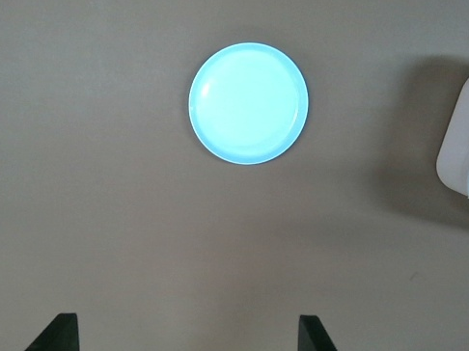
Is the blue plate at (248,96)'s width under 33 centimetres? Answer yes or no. Yes.
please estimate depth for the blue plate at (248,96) ~23.3 inches.
